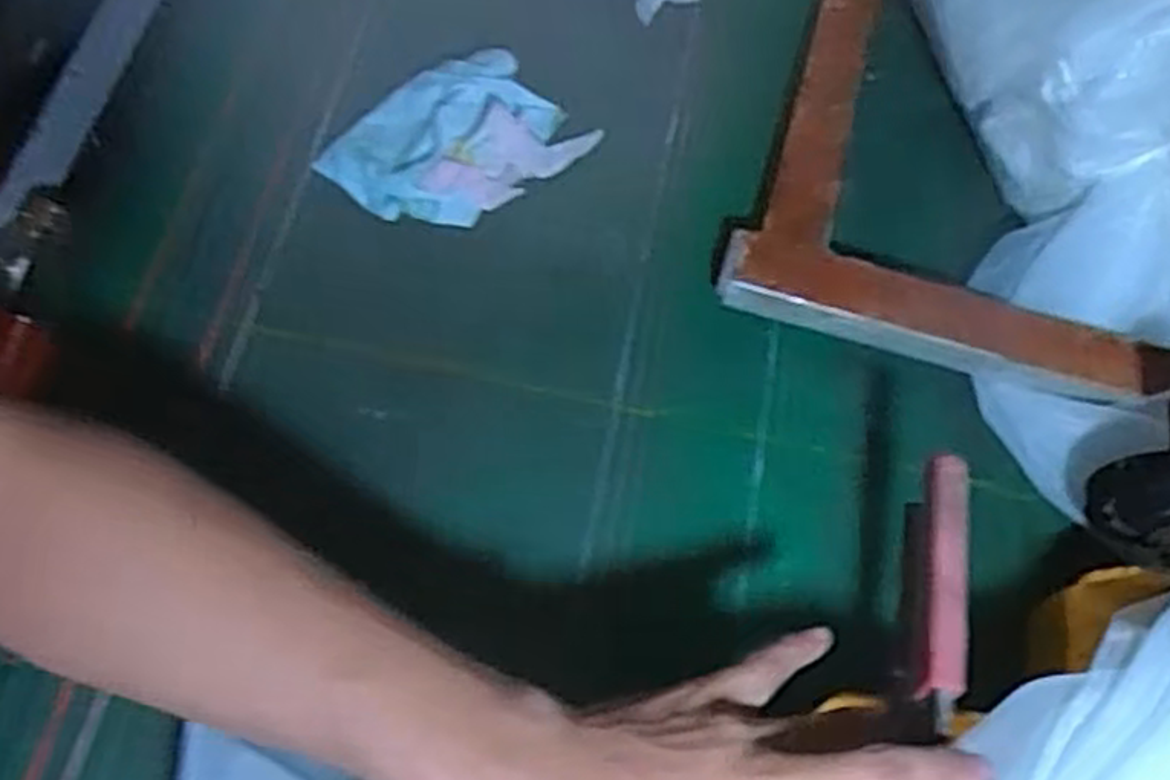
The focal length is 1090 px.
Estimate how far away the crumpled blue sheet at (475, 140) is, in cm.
69.2
